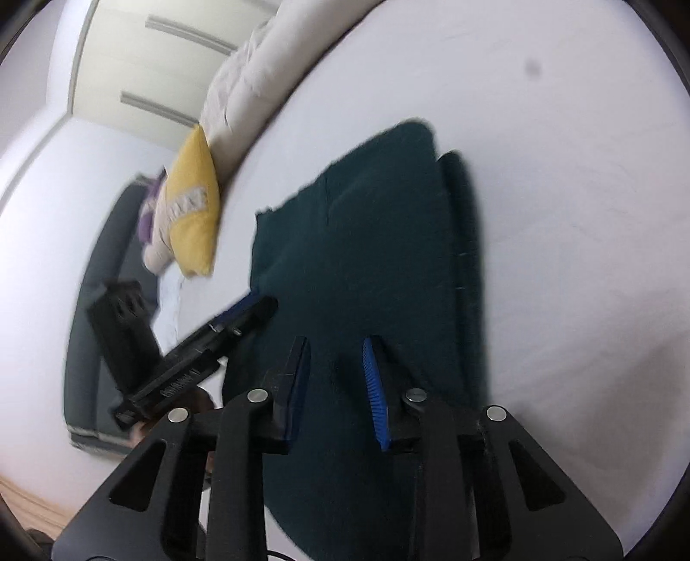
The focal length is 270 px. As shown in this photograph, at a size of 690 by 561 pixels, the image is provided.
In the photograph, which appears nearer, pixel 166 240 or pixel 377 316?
pixel 377 316

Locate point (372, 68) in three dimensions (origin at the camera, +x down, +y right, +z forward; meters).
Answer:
(-0.225, 0.037, 0.221)

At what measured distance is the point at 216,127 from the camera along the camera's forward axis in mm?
596

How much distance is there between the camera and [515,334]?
80 mm

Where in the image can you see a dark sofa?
(104, 268)

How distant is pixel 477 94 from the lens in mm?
115

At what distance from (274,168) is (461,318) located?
36.6 cm

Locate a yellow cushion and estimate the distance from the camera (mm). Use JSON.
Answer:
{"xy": [194, 207], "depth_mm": 599}

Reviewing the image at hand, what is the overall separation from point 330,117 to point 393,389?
0.941 feet

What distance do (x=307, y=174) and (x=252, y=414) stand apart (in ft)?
0.825

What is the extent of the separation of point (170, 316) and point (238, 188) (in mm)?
824

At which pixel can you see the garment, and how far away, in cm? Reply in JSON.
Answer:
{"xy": [367, 242], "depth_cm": 15.4}

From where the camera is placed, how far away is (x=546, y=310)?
7.2 cm

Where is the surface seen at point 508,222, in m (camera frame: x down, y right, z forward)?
(-0.023, 0.070, 0.092)

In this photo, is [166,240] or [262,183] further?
[166,240]

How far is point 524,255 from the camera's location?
3.31 inches

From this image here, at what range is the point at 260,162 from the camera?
1.593ft

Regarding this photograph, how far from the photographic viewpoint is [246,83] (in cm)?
47.1

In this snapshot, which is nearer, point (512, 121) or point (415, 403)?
point (415, 403)

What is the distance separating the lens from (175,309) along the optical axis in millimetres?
1070
